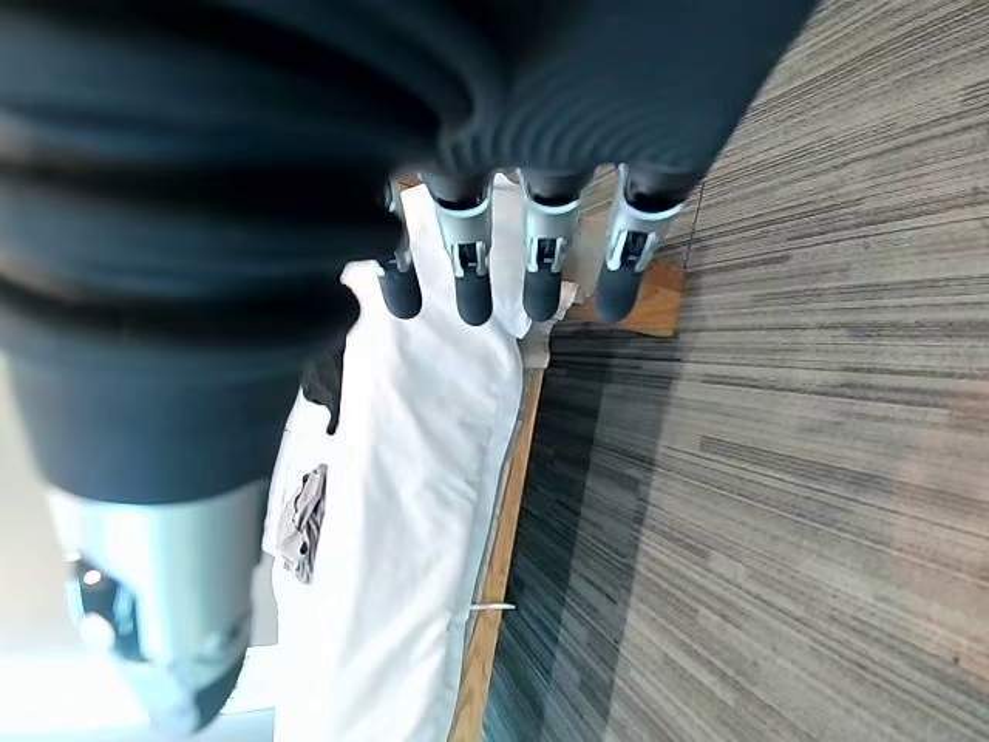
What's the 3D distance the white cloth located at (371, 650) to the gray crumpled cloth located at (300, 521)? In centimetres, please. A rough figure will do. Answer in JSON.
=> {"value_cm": 27}
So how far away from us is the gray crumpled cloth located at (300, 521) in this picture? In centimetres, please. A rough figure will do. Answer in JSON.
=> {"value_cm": 93}
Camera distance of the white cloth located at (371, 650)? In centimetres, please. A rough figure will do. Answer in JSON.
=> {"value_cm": 81}
